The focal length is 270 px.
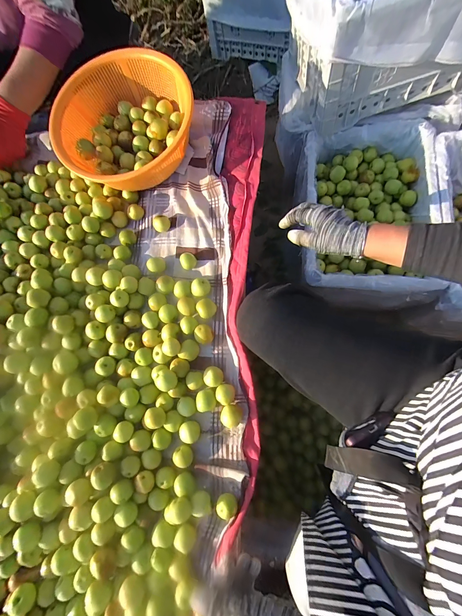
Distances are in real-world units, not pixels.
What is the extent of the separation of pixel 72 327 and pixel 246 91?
112.0 cm

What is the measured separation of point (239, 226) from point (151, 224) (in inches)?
7.41

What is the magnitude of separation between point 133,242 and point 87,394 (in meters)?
0.294

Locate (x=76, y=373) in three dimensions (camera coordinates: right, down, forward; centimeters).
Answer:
(-27.0, 11.4, 47.7)

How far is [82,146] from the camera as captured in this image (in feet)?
1.699

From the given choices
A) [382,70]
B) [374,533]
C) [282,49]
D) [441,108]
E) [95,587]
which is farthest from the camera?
[282,49]

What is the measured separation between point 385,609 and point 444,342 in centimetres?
33.6

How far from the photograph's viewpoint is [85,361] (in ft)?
1.605

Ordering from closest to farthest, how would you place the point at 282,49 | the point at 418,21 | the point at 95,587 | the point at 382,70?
the point at 95,587
the point at 418,21
the point at 382,70
the point at 282,49

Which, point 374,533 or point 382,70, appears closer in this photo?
point 374,533

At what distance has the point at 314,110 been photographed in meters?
0.671

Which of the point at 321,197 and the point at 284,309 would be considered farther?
the point at 321,197

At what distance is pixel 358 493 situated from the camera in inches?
14.30

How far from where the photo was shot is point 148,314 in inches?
19.15

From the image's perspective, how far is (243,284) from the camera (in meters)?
0.451

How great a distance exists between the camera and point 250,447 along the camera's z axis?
0.437 meters

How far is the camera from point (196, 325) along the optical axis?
47.7cm

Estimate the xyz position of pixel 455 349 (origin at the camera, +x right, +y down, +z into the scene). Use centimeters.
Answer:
(32.4, 6.0, 39.4)

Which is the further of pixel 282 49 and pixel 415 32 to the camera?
pixel 282 49

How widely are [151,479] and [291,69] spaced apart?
0.991m

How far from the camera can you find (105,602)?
391 mm

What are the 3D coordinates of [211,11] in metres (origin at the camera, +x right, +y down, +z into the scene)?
(-0.072, -1.104, 1.014)

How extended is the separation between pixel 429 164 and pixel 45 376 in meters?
0.919
